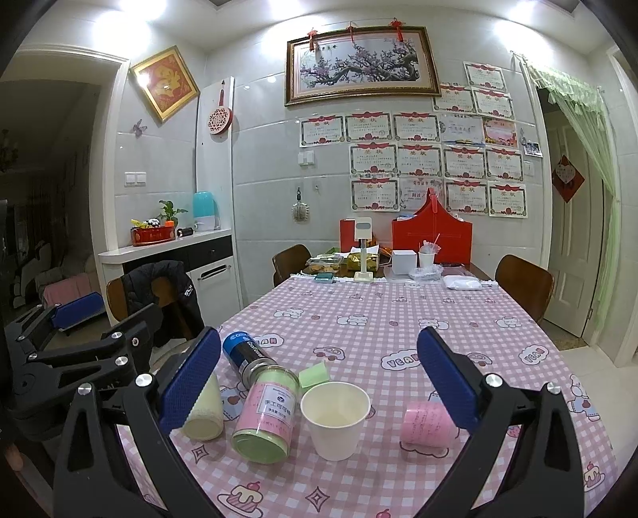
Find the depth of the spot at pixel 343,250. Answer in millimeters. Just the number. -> 1297
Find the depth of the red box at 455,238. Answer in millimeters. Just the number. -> 1067
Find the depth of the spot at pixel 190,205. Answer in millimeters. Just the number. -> 1619
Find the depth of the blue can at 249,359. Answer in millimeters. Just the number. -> 350
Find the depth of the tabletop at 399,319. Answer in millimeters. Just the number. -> 596
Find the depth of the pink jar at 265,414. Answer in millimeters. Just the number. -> 233
